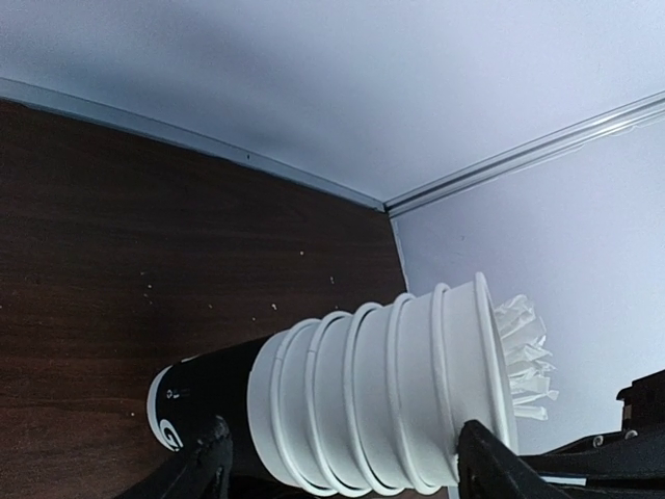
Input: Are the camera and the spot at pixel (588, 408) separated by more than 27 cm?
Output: yes
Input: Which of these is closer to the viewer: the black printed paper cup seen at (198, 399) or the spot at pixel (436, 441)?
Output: It looks like the spot at pixel (436, 441) is nearer.
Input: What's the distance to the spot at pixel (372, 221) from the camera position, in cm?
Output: It's 59 cm away.
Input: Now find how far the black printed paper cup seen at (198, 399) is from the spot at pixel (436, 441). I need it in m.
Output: I'd say 0.11 m.
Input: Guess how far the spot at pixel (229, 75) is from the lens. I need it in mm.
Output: I'd estimate 278 mm.
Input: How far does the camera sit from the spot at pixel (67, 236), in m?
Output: Approximately 0.20 m.
